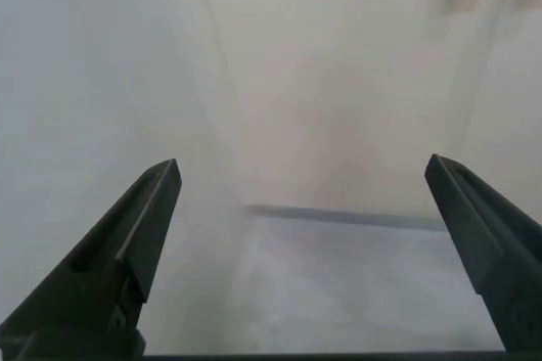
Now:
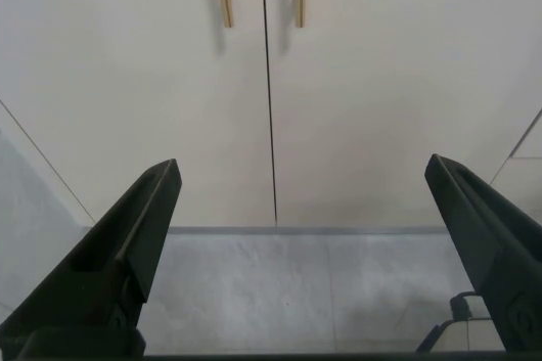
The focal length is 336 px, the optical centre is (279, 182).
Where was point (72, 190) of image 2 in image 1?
[253, 172]
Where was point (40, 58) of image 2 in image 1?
[276, 54]
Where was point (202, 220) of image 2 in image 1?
[359, 208]
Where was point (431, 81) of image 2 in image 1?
out of view
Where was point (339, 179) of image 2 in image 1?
[511, 174]
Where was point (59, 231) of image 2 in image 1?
[235, 207]
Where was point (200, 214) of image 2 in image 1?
[359, 202]
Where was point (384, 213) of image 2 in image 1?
out of view
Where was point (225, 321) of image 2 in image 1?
[374, 306]
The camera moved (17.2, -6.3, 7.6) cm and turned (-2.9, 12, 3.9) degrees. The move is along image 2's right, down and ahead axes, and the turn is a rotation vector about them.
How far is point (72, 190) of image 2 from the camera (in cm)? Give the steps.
In image 1: (253, 172)
Lens distortion: small
With the camera's turn undone = (253, 172) rotated by (2.9, -12, -3.9) degrees = (179, 158)
Parallax in x = 179 - 72 = 107 px
Pixels from centre = 179 - 279 = -100 px
Depth = (focal length · move right - pixels from centre · move ahead) / parallax = (336 · 17.2 - (-100) · 7.6) / 107 = (5779.2 - (-760)) / 107 = 6539.2 / 107 = 61.1 cm
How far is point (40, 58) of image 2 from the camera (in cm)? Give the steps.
In image 1: (276, 54)
Lens distortion: small
With the camera's turn undone = (276, 54) rotated by (2.9, -12, -3.9) degrees = (194, 33)
Parallax in x = 194 - 40 = 154 px
Pixels from centre = 194 - 279 = -85 px
Depth = (focal length · move right - pixels from centre · move ahead) / parallax = (336 · 17.2 - (-85) · 7.6) / 154 = (5779.2 - (-646)) / 154 = 6425.2 / 154 = 41.7 cm
